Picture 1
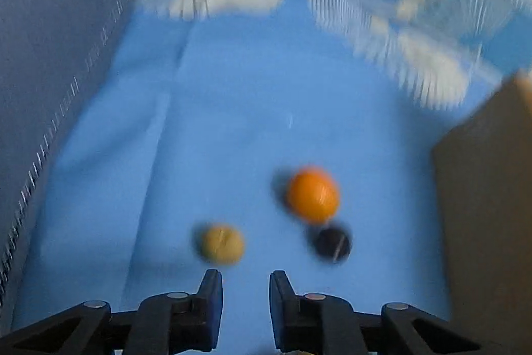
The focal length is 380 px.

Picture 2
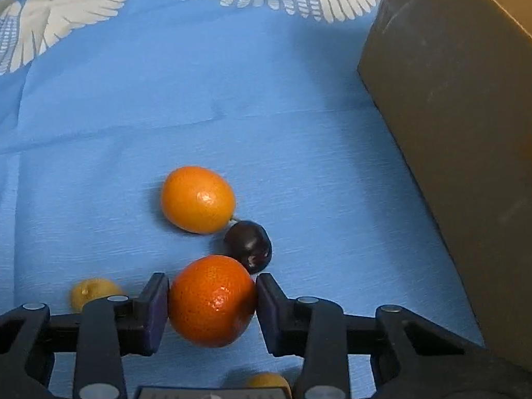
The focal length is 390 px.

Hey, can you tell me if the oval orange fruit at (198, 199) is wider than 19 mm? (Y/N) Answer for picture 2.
Y

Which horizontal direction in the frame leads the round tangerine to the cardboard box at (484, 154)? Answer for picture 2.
right

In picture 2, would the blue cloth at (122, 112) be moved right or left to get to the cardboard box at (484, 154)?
right

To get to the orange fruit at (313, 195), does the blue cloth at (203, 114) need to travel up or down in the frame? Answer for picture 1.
down

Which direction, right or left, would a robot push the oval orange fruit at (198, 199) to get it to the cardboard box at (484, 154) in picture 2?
right

